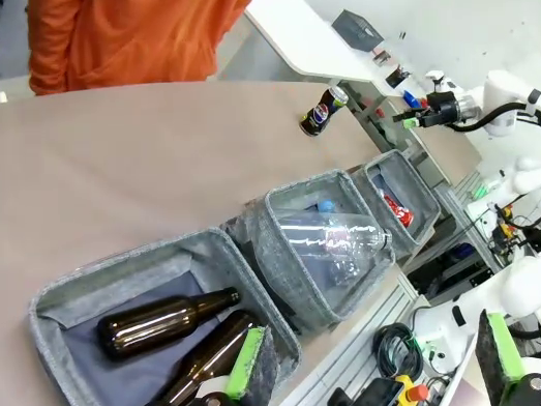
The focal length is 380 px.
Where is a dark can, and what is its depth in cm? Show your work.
Location: (313, 122)
Edge pixels: (304, 132), (342, 90)
Apparent size = sqrt((342 - 304)^2 + (132 - 90)^2) = 57 px
Actual size ≈ 14.3 cm
Depth = focal length * actual size / apparent size = 380 * 14.3 / 57 = 95.3 cm
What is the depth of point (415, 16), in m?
2.873
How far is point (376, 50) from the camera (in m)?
1.990
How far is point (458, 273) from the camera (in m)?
2.123
